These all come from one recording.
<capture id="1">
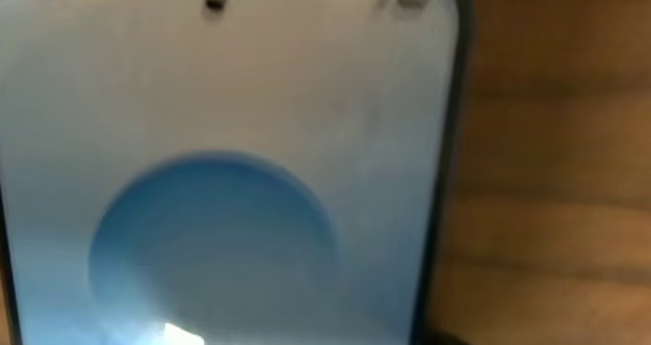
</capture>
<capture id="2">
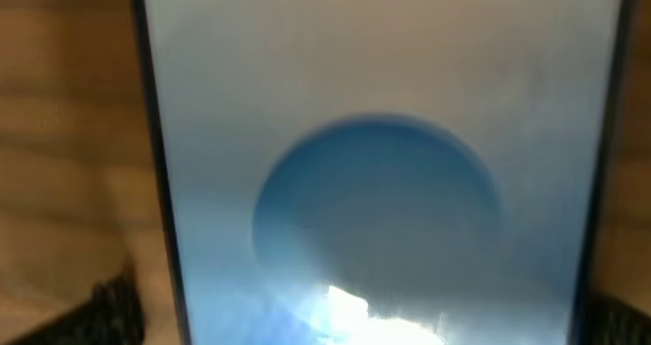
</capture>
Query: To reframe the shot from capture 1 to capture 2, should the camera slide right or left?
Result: left
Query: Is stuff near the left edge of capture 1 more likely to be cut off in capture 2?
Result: no
